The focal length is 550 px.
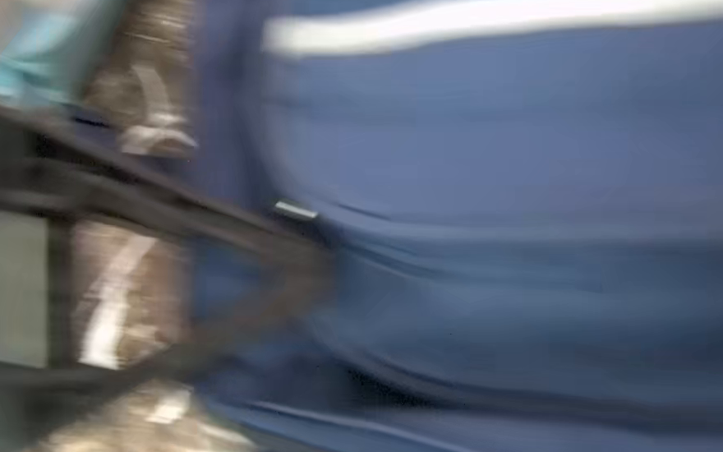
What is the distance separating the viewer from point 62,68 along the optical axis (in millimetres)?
308

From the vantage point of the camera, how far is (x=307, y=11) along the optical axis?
6.42 inches

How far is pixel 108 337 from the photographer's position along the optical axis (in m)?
0.25

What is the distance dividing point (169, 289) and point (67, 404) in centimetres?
14.8

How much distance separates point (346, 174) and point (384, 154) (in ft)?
0.04

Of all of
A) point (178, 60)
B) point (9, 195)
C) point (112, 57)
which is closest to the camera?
point (9, 195)

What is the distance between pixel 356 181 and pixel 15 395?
0.08 metres

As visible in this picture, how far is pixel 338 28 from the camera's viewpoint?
0.510 ft

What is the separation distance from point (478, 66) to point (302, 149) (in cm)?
4.8

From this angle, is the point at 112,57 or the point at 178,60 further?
the point at 112,57

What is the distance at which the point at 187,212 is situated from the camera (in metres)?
0.13

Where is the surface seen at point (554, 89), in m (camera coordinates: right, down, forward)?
(0.044, -0.029, 0.127)

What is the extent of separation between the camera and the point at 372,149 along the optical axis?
13.9cm

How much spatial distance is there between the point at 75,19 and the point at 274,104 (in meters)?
0.20

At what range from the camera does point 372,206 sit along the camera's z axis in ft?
0.43

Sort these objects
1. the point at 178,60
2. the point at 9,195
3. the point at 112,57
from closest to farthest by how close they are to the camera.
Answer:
the point at 9,195 → the point at 178,60 → the point at 112,57

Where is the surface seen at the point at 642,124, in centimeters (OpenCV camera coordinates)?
(5.9, -2.0, 11.7)

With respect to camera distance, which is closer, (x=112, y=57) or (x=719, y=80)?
(x=719, y=80)

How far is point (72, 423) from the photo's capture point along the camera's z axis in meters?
0.11

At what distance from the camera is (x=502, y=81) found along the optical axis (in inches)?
5.17

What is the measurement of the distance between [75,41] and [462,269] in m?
0.27

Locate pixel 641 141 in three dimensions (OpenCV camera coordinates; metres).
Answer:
(0.058, -0.016, 0.116)
